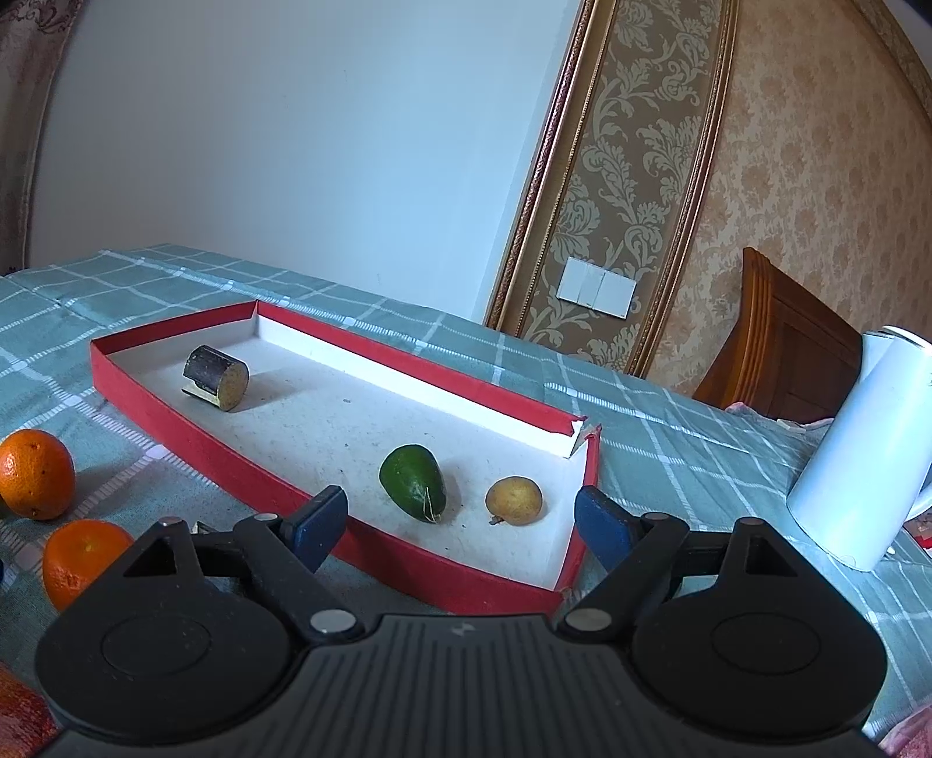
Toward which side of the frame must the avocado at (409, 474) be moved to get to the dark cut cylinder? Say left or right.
left
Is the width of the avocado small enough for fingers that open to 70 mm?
yes
